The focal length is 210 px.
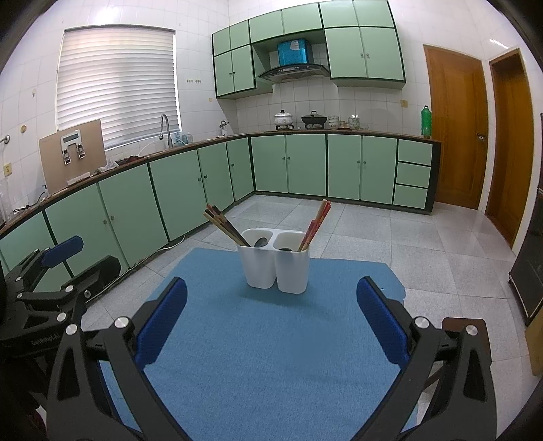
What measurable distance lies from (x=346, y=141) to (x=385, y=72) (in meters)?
0.880

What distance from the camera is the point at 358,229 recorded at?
1.642 metres

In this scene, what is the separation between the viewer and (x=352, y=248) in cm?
142.3

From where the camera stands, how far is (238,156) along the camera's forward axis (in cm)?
222.8

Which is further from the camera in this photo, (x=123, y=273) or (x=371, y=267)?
(x=123, y=273)

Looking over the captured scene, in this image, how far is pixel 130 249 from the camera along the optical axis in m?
1.259

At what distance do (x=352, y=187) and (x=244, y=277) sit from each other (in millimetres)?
1854

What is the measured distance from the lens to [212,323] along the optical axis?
382mm

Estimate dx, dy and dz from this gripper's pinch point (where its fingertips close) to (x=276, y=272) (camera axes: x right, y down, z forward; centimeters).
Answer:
(0.7, 7.2, 30.8)

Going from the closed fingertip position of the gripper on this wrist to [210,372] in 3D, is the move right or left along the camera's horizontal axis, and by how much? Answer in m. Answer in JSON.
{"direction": "left", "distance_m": 0.107}

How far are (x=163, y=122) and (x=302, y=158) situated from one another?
154.9 centimetres

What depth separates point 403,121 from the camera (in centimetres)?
185.9

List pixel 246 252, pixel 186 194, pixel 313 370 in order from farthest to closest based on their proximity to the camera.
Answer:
pixel 186 194 > pixel 246 252 > pixel 313 370

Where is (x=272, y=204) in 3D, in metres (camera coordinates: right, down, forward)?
(0.006, -0.198, 2.313)

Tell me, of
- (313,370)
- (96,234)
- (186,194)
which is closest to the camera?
(313,370)

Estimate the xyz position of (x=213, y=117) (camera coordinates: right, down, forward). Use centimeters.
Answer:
(-77.7, -137.3, 243.0)

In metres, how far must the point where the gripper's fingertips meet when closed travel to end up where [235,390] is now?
0.269

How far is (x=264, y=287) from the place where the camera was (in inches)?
18.25

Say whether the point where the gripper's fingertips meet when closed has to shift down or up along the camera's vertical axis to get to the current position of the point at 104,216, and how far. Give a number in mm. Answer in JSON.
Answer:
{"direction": "up", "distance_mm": 69}

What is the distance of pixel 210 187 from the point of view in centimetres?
189.1

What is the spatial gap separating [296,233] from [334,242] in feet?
3.832

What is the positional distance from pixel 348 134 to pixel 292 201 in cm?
95.3

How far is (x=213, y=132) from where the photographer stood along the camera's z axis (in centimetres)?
248.3

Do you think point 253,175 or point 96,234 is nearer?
point 96,234

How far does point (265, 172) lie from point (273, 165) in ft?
0.478

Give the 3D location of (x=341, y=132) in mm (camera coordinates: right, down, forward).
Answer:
(683, -880, 1837)

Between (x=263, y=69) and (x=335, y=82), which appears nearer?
(x=335, y=82)
